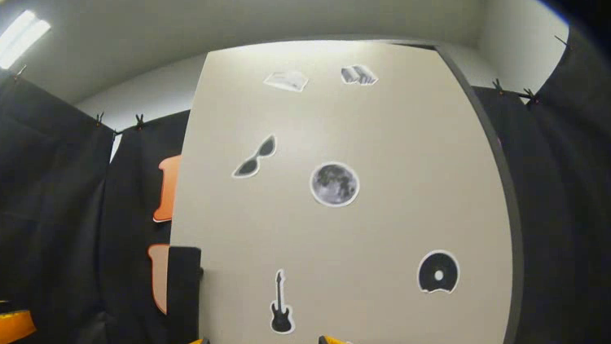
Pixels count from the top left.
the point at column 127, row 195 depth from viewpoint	77 cm
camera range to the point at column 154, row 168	82 cm
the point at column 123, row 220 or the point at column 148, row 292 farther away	the point at column 123, row 220
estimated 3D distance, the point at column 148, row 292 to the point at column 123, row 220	30 cm
